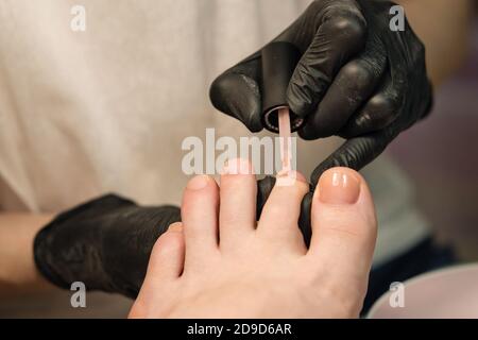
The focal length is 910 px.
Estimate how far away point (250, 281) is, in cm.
43.8
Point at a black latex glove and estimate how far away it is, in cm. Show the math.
Position in the image: (108, 241)
Opposite edges: (36, 265), (268, 194)
Apparent span = √((268 − 36)² + (265 − 194)²) = 243 px
Physical span ≈ 14.5 cm
Depth = focal length × physical span / apparent span = 910 × 14.5 / 243 = 54.3 cm
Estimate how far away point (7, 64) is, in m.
0.549
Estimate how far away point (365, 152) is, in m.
0.476
